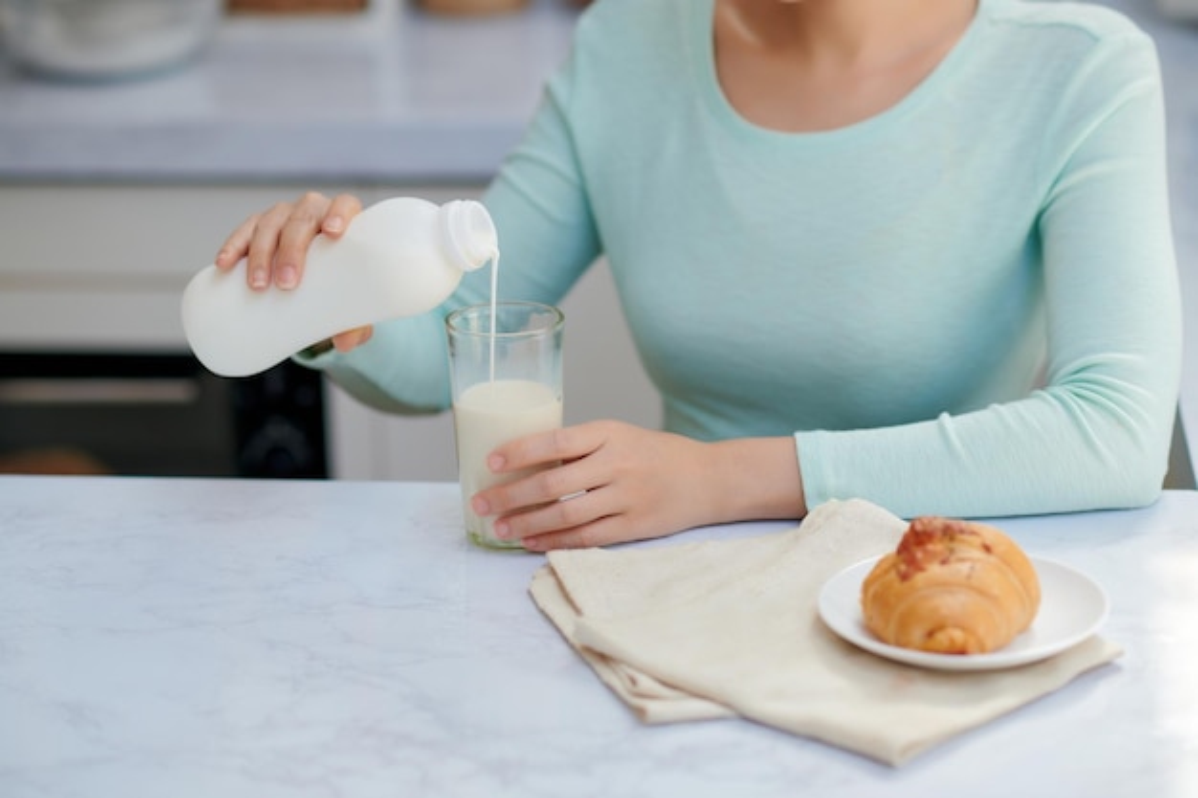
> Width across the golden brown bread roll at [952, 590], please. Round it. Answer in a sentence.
Measured across, the golden brown bread roll at [952, 590] comes to 9cm.
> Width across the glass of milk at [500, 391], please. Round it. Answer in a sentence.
Measured across, the glass of milk at [500, 391] comes to 7cm.
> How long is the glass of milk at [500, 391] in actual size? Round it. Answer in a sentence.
The estimate for the length of the glass of milk at [500, 391] is 14cm.
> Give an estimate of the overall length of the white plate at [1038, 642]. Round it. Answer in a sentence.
Measured end to end, the white plate at [1038, 642] is approximately 15cm.
